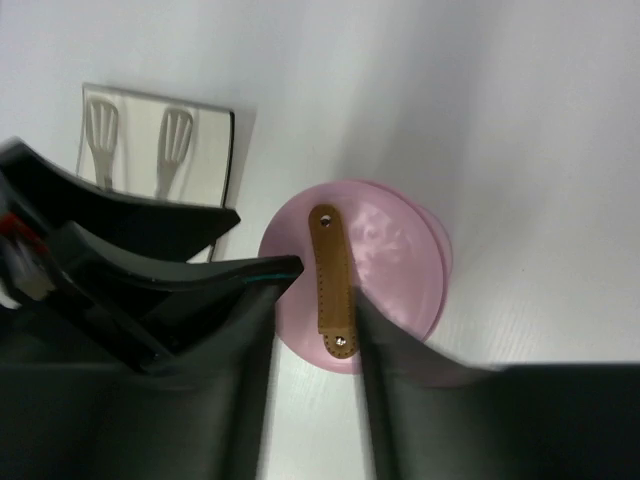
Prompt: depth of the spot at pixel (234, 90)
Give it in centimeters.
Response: 41.1 cm.

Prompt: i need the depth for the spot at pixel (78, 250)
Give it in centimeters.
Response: 11.6 cm.

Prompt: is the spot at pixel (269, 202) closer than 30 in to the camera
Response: Yes.

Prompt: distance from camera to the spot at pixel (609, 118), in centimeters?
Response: 29.8 cm.

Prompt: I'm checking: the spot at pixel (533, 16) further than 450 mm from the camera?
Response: No.

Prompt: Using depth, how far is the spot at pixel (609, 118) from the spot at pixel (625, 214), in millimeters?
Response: 75 mm.

